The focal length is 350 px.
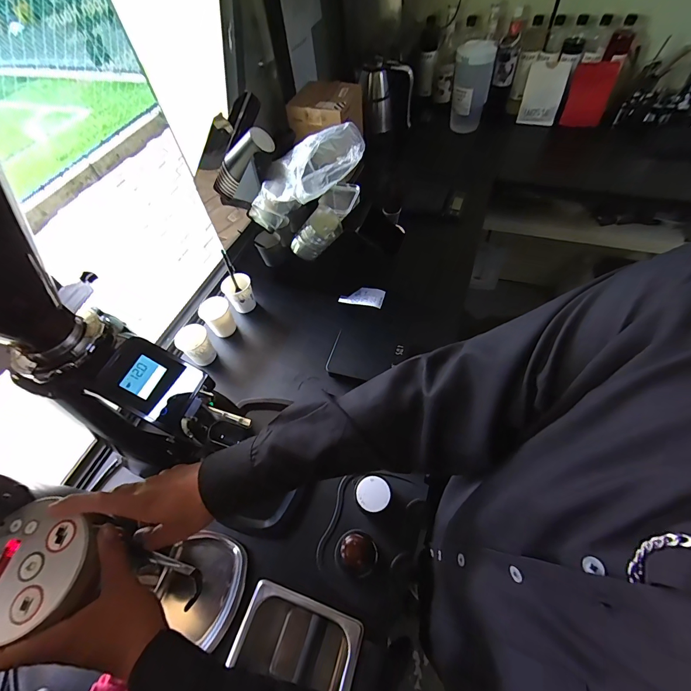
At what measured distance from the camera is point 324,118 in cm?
94.7

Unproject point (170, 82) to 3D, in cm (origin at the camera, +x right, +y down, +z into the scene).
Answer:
(-65.0, -97.8, 130.8)

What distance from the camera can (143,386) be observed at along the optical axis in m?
0.45

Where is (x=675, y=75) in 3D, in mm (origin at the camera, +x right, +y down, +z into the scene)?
(1093, -895, 1163)

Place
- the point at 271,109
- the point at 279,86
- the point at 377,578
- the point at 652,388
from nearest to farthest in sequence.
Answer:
the point at 652,388 < the point at 377,578 < the point at 279,86 < the point at 271,109

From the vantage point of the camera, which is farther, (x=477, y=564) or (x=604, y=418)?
(x=477, y=564)

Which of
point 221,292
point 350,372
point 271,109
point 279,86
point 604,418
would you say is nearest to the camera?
point 604,418

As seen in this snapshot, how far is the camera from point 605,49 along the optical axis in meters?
1.18

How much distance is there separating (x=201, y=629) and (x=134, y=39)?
1.72 meters

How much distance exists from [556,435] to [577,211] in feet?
4.18

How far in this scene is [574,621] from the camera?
21.5cm

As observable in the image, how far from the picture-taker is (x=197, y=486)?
1.270 feet

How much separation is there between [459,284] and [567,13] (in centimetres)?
119.7

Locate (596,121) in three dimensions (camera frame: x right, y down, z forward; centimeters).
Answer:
(93.2, -83.2, 130.3)

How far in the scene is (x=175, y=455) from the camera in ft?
1.99

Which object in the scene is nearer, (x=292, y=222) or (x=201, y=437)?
(x=201, y=437)

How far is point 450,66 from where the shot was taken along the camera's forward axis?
1.25 meters

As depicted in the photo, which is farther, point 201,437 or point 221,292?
point 221,292

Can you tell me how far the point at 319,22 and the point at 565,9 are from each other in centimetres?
74.3

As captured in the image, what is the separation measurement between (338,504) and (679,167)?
155.5cm

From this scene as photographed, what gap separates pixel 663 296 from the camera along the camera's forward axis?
8.34 inches

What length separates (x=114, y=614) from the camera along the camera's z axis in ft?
1.12

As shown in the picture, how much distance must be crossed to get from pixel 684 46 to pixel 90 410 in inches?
74.55
